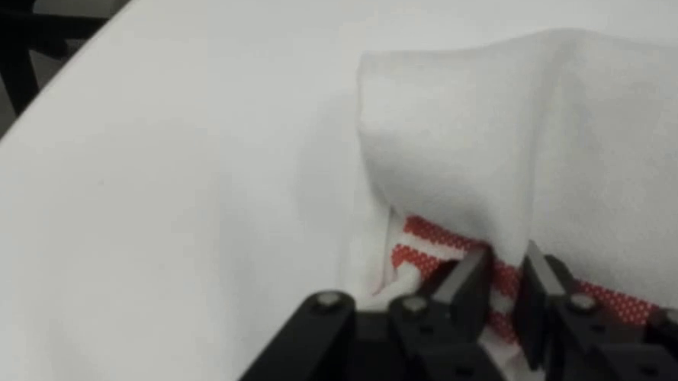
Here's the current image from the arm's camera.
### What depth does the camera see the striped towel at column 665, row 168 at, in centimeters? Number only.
15.1

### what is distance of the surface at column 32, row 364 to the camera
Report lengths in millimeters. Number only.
230

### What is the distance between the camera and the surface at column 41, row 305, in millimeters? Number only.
232

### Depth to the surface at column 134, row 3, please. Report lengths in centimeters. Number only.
23.4

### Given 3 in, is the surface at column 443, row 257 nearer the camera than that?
nope

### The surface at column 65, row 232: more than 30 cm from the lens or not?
nope

